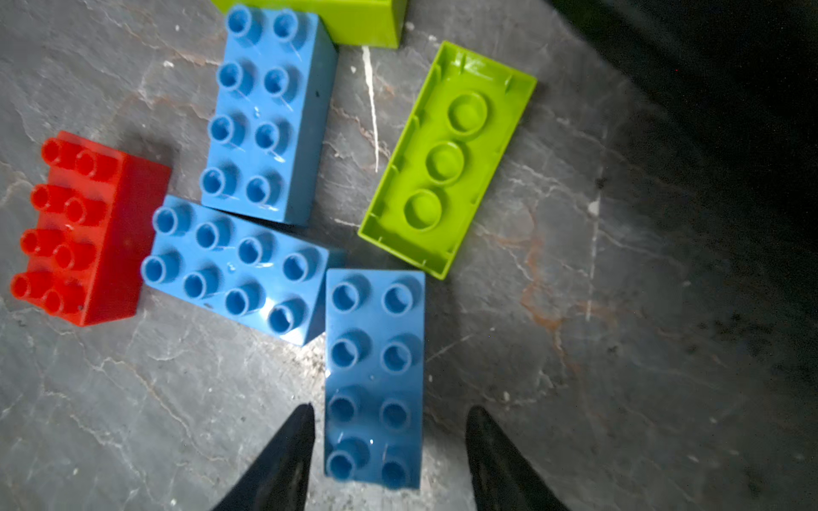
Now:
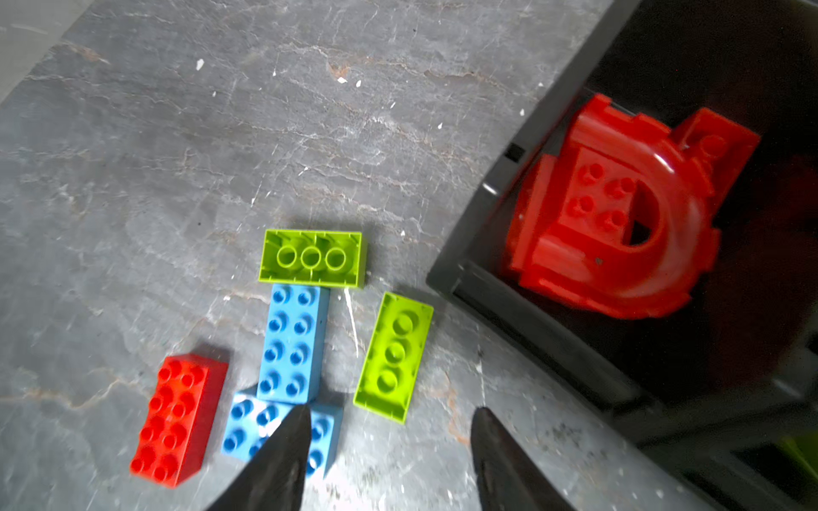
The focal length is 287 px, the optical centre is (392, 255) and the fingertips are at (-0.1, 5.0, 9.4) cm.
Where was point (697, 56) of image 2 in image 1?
out of view
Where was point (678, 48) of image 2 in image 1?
out of view
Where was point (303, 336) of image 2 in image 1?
[281, 102]
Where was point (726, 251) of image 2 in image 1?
out of view
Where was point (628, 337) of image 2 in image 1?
out of view
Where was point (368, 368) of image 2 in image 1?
[391, 185]
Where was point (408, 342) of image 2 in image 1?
[468, 151]
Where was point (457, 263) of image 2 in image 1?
out of view
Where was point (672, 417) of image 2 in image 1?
out of view
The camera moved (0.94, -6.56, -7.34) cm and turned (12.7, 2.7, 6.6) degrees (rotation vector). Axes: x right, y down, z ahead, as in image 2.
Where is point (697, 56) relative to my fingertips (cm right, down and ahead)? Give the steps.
Match in image 1: out of view, so can't triangulate
Depth by eye ≈ 14.7 cm
Right of the camera ≈ 15.7 cm
Down from the camera ≈ -9.5 cm
Offset = (right, down, depth) - fingertips = (15.7, -9.5, 14.7) - (-0.1, 5.0, 9.4) = (15.8, -14.5, 5.3) cm
Would the fingertips close on that exact spot? no
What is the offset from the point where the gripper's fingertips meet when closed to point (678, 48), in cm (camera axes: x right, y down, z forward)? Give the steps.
Match in image 1: out of view, so can't triangulate
Depth by eye ≈ 14.9 cm
Right of the camera ≈ 14.9 cm
Down from the camera ≈ -10.1 cm
Offset = (right, down, depth) - fingertips = (14.9, -10.1, 14.9) - (-0.1, 5.0, 9.4) = (15.0, -15.1, 5.5) cm
Would the fingertips close on that exact spot? no
